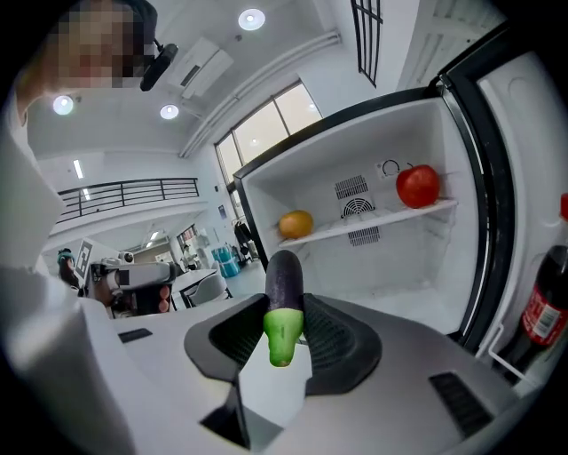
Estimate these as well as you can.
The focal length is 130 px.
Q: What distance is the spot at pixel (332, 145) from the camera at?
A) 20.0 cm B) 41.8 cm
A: A) 20.0 cm
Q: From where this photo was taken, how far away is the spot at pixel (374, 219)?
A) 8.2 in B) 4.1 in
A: A) 8.2 in
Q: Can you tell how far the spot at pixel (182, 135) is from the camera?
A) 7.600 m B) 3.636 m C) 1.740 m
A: B) 3.636 m
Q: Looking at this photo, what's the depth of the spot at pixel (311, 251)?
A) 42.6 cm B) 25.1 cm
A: A) 42.6 cm
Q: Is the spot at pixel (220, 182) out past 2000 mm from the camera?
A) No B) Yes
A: B) Yes
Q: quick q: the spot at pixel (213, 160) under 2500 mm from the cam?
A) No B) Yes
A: A) No
